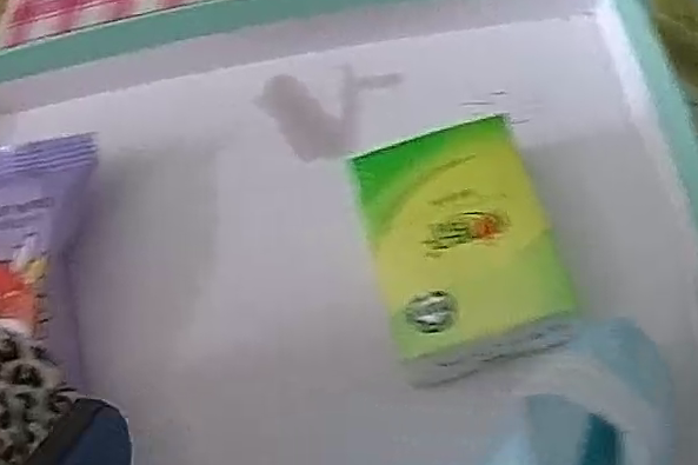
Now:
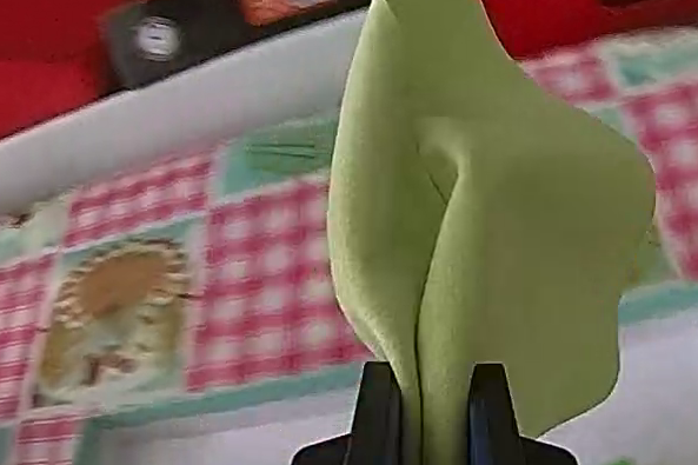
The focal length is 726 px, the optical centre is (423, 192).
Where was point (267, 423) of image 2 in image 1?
[73, 96]
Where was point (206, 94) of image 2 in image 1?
out of view
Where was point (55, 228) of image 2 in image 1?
out of view
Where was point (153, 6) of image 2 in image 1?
out of view
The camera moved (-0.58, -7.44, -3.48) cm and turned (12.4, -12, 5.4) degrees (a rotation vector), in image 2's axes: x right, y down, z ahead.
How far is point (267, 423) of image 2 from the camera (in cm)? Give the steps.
In image 1: (73, 96)
Lens distortion: too large to triangulate
Depth ≈ 31.1 cm
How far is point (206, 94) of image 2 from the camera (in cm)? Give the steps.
In image 1: out of view, so can't triangulate
Depth ≈ 48.9 cm
